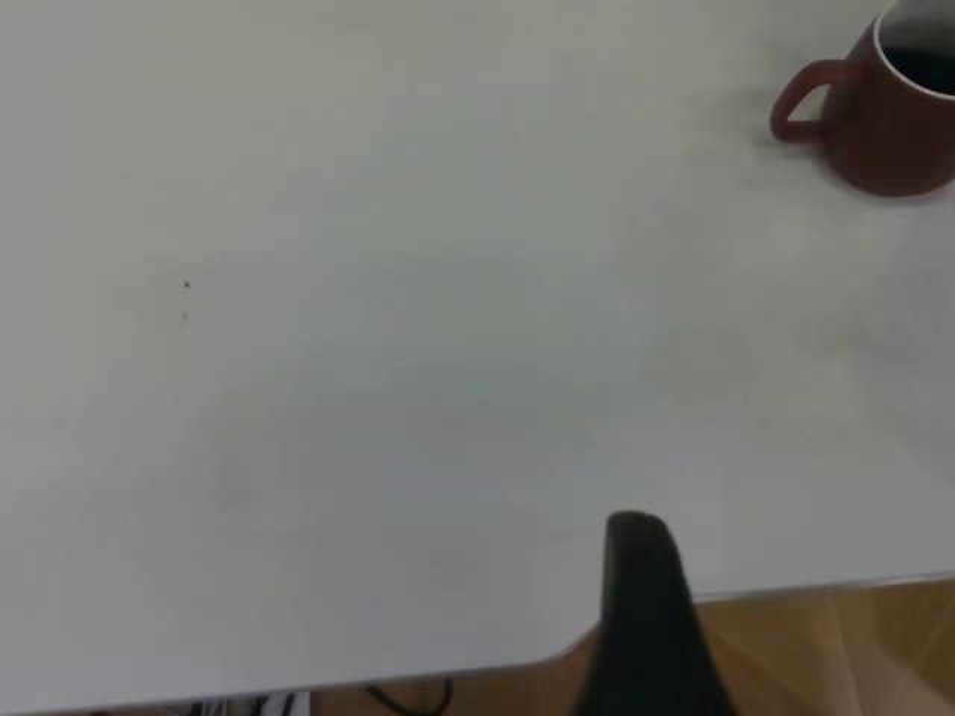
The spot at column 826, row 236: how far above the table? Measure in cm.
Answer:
It's 0.0 centimetres up.
